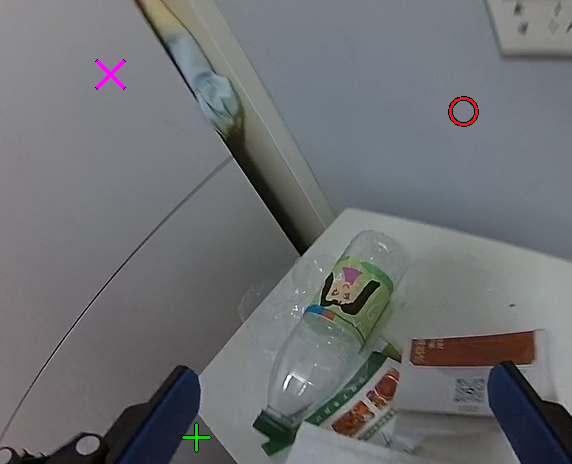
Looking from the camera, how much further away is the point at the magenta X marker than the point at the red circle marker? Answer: Roughly 10.5 cm
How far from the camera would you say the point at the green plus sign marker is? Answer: Roughly 53.8 cm
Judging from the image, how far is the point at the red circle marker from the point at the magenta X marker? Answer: Roughly 40.8 cm
